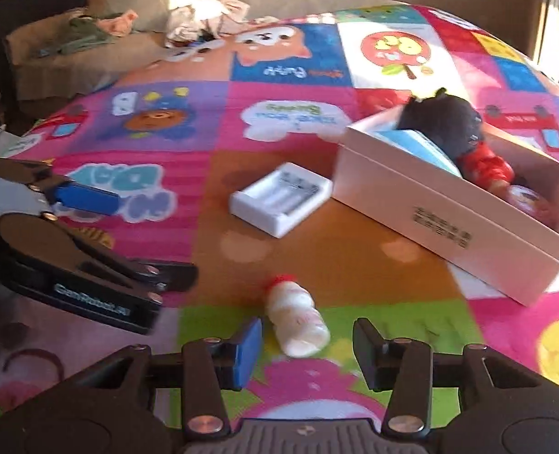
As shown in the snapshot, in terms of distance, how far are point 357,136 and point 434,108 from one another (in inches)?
4.49

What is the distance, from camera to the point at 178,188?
0.991 feet

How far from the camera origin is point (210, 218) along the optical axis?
0.271 metres

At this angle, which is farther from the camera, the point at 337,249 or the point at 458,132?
the point at 458,132

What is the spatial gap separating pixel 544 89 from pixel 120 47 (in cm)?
152.2

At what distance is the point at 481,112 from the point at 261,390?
54.2 cm

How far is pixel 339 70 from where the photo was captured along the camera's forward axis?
0.527 m

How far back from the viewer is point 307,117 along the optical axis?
457 millimetres

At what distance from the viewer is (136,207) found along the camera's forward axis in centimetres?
27.7

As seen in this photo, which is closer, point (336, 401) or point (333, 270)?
point (336, 401)

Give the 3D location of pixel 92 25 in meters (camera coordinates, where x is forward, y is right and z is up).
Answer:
(1.360, -1.001, 1.064)

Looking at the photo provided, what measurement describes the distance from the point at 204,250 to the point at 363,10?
0.665 m

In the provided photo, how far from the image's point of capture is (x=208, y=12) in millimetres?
1139

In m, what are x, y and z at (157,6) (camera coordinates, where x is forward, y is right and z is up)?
(1.516, -0.696, 1.227)

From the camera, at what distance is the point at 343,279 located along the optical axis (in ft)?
0.759

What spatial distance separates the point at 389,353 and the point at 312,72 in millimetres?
520

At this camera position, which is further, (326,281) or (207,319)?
(326,281)

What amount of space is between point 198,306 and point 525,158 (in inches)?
15.20

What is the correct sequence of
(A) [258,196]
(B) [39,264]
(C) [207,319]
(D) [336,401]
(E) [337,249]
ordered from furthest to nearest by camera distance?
(A) [258,196] → (E) [337,249] → (C) [207,319] → (D) [336,401] → (B) [39,264]

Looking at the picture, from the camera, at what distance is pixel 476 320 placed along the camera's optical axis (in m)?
0.205

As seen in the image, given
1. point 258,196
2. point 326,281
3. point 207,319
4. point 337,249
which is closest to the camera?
point 207,319

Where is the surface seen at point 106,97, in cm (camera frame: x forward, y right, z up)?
(46.9, -28.1, 21.0)

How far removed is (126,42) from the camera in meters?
1.314
